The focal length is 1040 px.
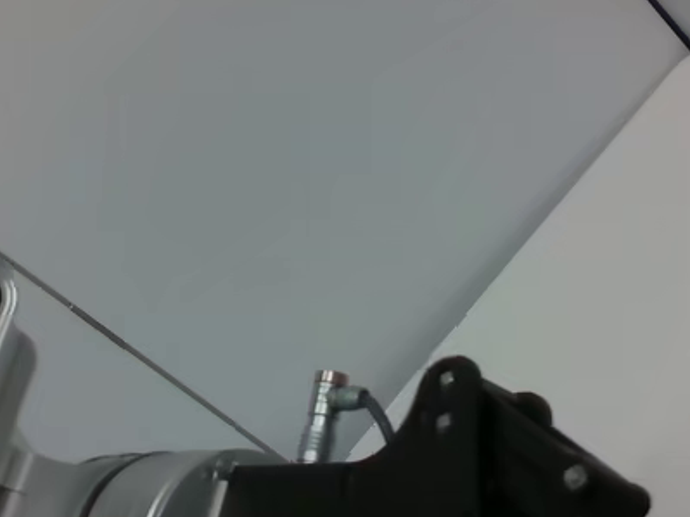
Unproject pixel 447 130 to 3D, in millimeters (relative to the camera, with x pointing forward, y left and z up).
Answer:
(706, -68, 85)

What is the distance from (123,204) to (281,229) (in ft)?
0.341

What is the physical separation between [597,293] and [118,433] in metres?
0.317

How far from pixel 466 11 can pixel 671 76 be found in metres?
0.153

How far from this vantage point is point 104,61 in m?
0.621

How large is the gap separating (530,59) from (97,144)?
29.2cm

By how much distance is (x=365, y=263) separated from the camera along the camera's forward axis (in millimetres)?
710

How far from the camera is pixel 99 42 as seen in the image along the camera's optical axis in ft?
2.024

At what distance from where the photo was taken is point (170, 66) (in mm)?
634

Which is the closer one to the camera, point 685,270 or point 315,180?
point 685,270

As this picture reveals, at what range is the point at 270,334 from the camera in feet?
2.296

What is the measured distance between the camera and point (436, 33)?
686 mm

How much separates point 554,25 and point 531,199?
118 millimetres

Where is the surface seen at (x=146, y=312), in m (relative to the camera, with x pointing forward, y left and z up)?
(0.667, 0.128, -0.034)

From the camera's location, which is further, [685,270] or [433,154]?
[433,154]

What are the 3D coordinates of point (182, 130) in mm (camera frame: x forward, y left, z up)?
(646, 101, 79)

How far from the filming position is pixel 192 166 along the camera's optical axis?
654mm

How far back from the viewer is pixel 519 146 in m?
0.726

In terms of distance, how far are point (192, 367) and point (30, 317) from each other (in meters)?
0.110

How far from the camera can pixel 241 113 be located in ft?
2.153
